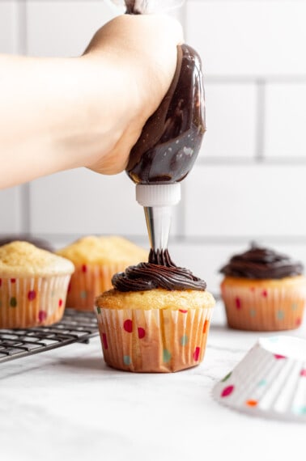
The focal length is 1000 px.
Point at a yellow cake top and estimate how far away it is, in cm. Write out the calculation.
Position in the image: (155, 299)
Edges: (95, 299), (214, 299)
Size in pixels = 214 - 95 = 119 px
Physical size ≈ 6.8 cm
Distance = focal length * physical size / size in pixels = 1000 * 6.8 / 119 = 57.1 cm
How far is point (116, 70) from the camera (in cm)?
51.7
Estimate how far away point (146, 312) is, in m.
0.566
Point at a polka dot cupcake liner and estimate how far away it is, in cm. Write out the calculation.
Position in the image: (153, 338)
Edges: (100, 338), (206, 337)
Size in pixels = sqrt((206 - 100)^2 + (338 - 337)^2) = 106 px
Physical size ≈ 6.1 cm
Distance = focal length * physical size / size in pixels = 1000 * 6.1 / 106 = 57.5 cm
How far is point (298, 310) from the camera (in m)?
0.720
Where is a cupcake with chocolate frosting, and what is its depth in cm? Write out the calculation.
Position in the image: (154, 317)
Edges: (113, 365), (191, 273)
Size in pixels = sqrt((191 - 113)^2 + (365 - 273)^2) = 121 px
Physical size ≈ 6.9 cm
Distance = focal length * physical size / size in pixels = 1000 * 6.9 / 121 = 57.0 cm
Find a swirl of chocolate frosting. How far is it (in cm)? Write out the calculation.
Position in the image: (157, 276)
Edges: (113, 276), (205, 282)
Size in pixels = sqrt((205 - 113)^2 + (282 - 276)^2) = 92 px
Physical size ≈ 5.3 cm
Distance = focal length * physical size / size in pixels = 1000 * 5.3 / 92 = 57.6 cm
